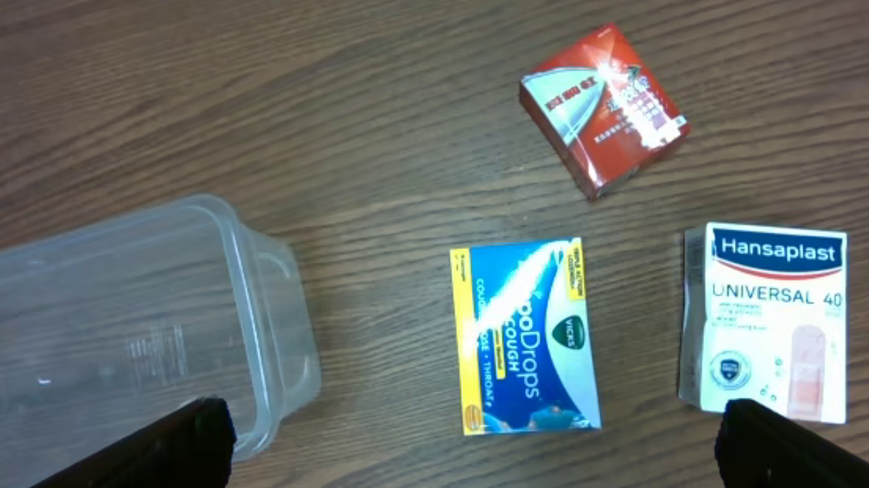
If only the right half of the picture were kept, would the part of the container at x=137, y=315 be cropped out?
Yes
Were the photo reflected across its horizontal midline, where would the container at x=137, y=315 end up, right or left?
Left
